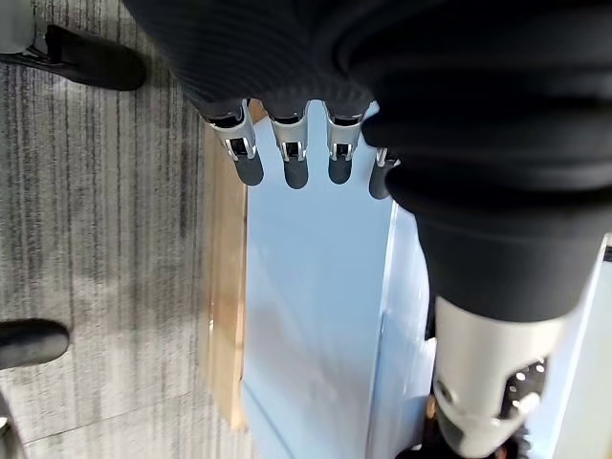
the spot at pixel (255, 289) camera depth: 44.4 cm
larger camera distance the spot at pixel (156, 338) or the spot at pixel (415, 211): the spot at pixel (156, 338)
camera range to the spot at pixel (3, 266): 49.5 cm
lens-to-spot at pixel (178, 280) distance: 64.7 cm
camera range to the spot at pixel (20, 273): 50.9 cm
